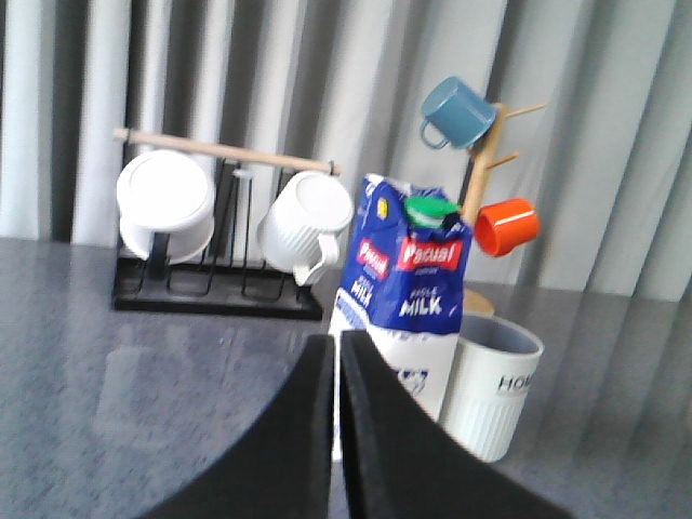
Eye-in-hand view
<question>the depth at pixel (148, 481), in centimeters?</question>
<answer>Looking through the camera, pixel (148, 481) is about 32.3 cm away.</answer>
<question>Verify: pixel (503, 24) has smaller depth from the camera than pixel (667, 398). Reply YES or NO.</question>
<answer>NO.</answer>
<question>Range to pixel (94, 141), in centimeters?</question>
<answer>The camera is separated from pixel (94, 141) by 64.1 cm.</answer>
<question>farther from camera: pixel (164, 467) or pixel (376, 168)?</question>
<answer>Out of pixel (164, 467) and pixel (376, 168), the one further from the camera is pixel (376, 168).</answer>
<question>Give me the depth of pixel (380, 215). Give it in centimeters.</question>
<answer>Relative to the camera, pixel (380, 215) sits at a depth of 36.8 cm.</answer>
